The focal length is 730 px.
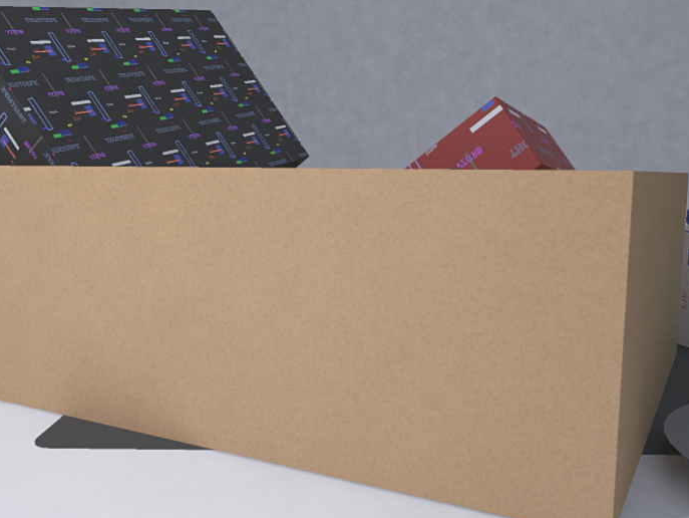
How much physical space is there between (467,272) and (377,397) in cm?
8.5

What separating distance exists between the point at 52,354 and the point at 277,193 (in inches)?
8.57

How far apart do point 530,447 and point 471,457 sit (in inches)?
1.21

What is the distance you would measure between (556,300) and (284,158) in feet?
1.503

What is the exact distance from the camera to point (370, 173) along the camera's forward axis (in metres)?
0.376

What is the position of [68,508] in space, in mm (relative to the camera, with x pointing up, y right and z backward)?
(-126, -139, -369)

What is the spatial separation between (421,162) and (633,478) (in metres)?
0.284

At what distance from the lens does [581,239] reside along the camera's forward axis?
1.083ft

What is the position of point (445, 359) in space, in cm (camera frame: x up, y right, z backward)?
(-5.1, 5.1, -36.7)

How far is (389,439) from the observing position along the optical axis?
15.23 inches

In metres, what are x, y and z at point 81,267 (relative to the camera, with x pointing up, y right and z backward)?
(-0.006, -0.173, -0.483)

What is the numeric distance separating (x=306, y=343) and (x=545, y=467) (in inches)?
5.53

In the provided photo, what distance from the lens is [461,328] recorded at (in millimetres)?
361

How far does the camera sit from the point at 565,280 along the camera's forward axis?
335 millimetres

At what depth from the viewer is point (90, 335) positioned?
1.593 feet

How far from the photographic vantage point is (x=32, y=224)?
0.501 m

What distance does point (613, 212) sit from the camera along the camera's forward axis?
0.322m

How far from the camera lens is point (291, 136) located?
781 millimetres
